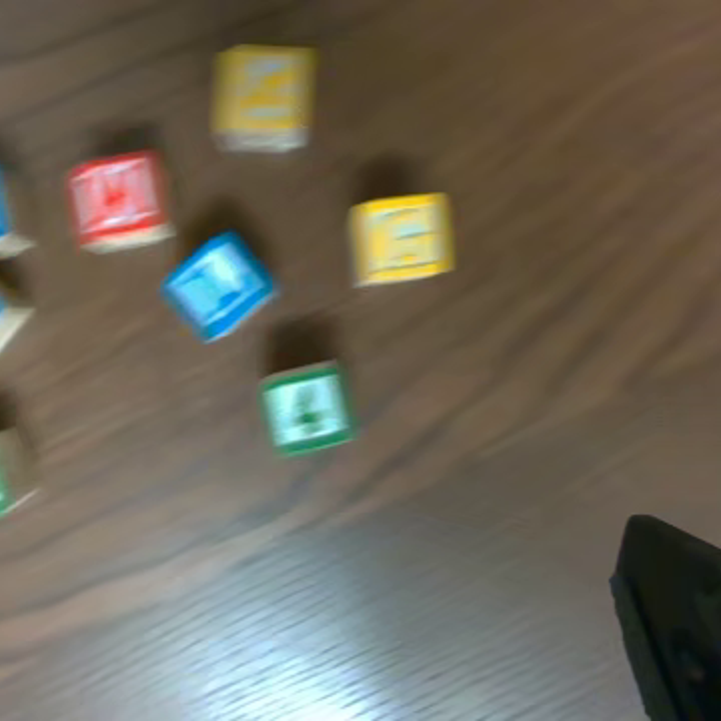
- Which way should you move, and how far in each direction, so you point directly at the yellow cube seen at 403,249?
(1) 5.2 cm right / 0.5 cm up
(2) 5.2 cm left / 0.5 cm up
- (1) 5.2 cm right / 0.5 cm up
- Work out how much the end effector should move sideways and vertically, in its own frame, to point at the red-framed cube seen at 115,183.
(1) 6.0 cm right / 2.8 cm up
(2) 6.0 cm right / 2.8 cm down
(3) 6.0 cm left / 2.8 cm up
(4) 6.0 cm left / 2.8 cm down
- (3) 6.0 cm left / 2.8 cm up
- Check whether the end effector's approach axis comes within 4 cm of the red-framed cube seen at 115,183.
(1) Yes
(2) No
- (2) No
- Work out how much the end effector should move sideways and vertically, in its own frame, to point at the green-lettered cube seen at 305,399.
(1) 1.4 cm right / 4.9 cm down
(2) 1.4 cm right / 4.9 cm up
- (1) 1.4 cm right / 4.9 cm down
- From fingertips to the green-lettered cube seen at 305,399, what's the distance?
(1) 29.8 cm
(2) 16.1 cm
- (2) 16.1 cm
